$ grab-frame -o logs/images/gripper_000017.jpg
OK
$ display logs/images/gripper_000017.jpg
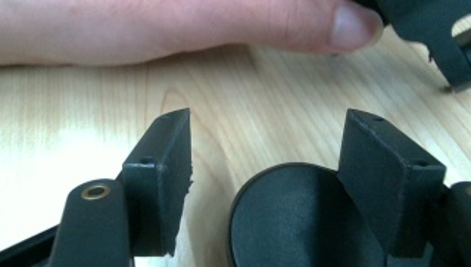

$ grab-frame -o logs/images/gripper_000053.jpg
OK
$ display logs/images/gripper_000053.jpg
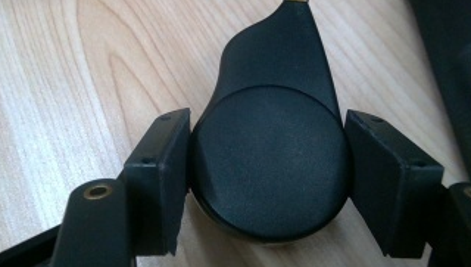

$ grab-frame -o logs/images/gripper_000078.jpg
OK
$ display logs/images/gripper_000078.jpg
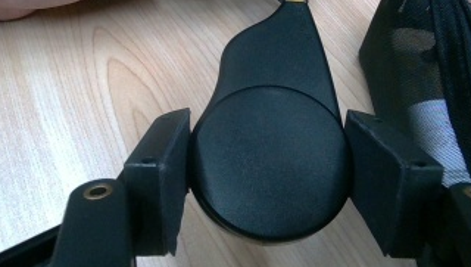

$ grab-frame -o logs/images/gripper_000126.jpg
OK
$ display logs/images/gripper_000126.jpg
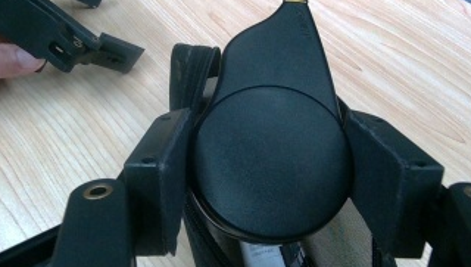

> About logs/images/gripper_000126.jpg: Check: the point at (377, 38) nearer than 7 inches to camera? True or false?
False
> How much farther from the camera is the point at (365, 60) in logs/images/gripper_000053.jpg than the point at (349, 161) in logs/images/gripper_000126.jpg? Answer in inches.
1.8
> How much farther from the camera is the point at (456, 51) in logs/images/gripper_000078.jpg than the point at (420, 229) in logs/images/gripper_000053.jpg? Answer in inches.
1.6
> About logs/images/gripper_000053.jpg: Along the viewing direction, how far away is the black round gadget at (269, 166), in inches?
3.4
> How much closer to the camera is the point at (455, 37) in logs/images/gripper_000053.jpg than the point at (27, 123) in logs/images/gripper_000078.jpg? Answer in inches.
1.3
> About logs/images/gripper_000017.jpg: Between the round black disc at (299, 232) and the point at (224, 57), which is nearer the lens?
round black disc at (299, 232)
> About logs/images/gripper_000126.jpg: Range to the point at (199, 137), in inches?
3.7
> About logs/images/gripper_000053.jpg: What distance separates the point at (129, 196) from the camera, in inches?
2.8
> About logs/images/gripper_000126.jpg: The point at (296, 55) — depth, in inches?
4.3
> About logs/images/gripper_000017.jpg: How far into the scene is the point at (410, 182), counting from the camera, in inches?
2.7
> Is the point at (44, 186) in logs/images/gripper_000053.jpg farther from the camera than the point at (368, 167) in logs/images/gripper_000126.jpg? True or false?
True
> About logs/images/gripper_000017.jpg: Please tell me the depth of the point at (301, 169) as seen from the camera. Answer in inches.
3.6
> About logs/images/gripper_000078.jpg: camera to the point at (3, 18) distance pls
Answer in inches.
7.4
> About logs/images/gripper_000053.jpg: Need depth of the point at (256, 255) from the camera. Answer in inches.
4.3
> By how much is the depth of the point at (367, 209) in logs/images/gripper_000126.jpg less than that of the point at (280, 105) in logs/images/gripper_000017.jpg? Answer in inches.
2.0
